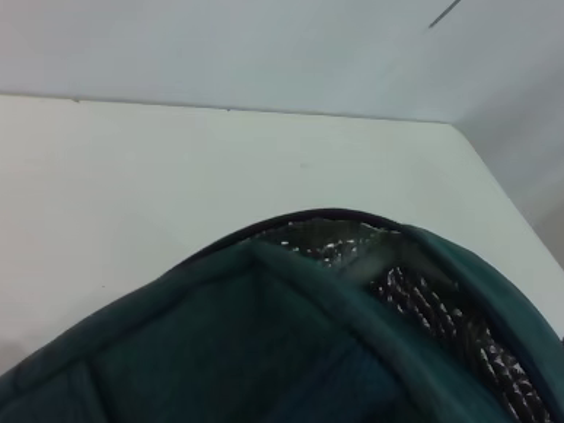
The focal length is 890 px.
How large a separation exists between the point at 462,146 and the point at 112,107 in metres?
0.457

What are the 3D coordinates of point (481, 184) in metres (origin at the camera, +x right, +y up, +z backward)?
(0.193, 0.026, -0.854)

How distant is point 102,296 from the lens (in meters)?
0.422

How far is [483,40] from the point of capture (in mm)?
735

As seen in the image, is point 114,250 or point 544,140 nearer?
point 114,250

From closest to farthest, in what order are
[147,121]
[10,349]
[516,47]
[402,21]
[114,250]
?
[10,349]
[114,250]
[147,121]
[402,21]
[516,47]

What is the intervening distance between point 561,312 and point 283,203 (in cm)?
34.5

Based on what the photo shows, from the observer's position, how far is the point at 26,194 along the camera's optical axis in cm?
42.9

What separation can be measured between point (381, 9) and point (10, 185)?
0.923ft

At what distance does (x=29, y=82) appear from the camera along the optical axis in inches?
18.11

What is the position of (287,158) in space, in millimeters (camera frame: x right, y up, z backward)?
(4, 38, -624)

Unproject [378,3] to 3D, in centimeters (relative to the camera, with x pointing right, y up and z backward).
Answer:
(6.3, 13.6, -58.0)

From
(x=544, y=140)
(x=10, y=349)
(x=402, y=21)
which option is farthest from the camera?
(x=544, y=140)

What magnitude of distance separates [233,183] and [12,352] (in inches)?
8.64

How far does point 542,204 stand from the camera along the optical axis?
1575 millimetres

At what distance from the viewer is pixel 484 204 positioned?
0.829 m

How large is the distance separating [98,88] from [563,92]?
2.166 ft

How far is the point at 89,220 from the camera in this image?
0.448m

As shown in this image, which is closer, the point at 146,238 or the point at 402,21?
the point at 146,238

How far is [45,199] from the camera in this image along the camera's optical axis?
1.433 ft

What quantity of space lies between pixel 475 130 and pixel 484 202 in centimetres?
14.8

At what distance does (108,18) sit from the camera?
1.461 ft

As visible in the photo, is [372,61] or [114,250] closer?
[114,250]
